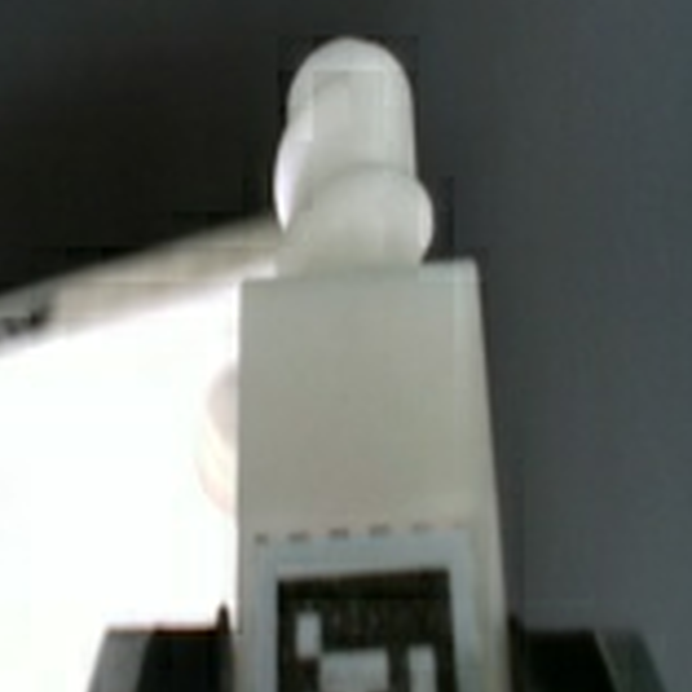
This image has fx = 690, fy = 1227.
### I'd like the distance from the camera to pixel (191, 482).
About 20.7 centimetres from the camera.

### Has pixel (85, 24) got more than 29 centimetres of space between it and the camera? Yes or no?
No

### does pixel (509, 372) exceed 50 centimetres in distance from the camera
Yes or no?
No

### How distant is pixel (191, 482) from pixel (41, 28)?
Around 8.2 centimetres, point to point.

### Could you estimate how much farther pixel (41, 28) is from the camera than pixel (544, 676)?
The gap is 10.2 centimetres.

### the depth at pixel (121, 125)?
Roughly 18.8 centimetres from the viewpoint.

